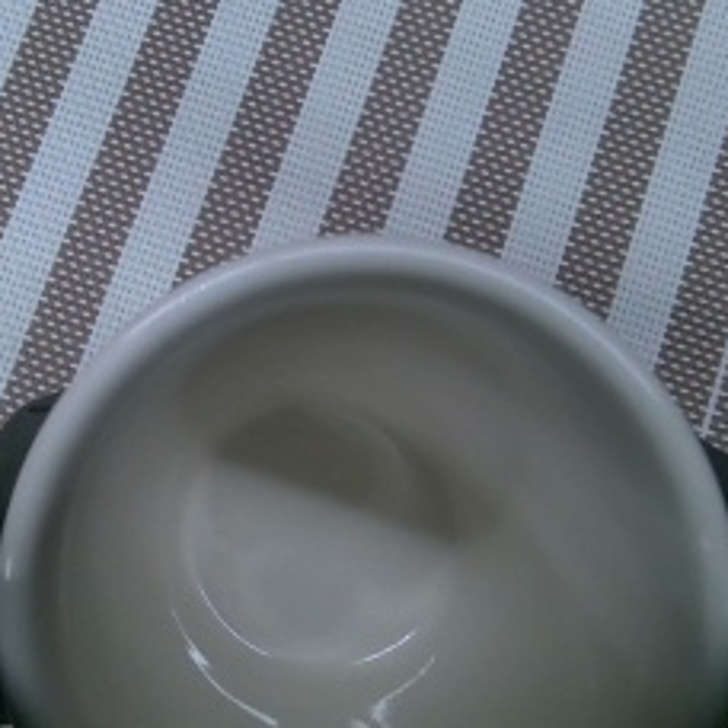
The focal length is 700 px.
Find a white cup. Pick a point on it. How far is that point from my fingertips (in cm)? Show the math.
Where the fingertips would meet: pixel (324, 433), depth ~ 11.2 cm
White cup: pixel (368, 550), depth ~ 9.9 cm
Ahead = object depth - fingertip depth = 9.9 - 11.2 = -1.3 cm
Right of the fingertips ~ 0.5 cm
Down from the fingertips ~ 1.6 cm
Total distance = sqrt(ahead**2 + right**2 + down**2) = sqrt((-1.3)**2 + 0.5**2 + 1.6**2) = 2.1 cm
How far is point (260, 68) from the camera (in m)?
0.136
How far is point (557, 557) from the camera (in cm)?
8.4
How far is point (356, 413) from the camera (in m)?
0.095
